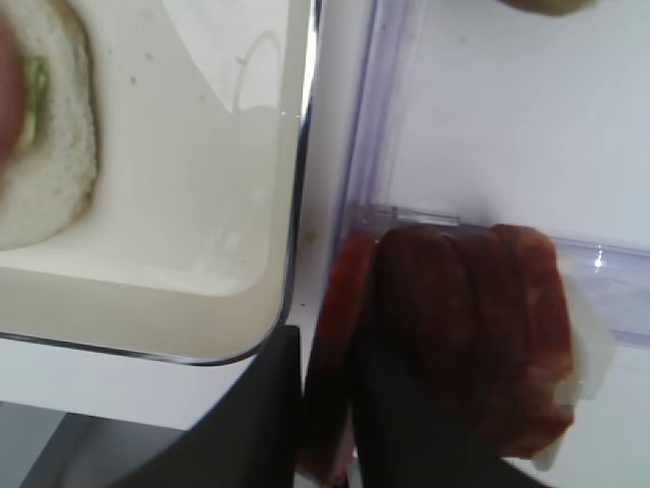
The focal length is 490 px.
### Guess how far the spot at pixel (527, 98) is from the lens. Use m.
0.14 metres

### How do the spot at pixel (217, 323) and the spot at pixel (27, 108) compare, which is closer to the camera?
the spot at pixel (27, 108)

### Is the spot at pixel (587, 150) or is the spot at pixel (429, 278) the farther one from the camera?
the spot at pixel (587, 150)

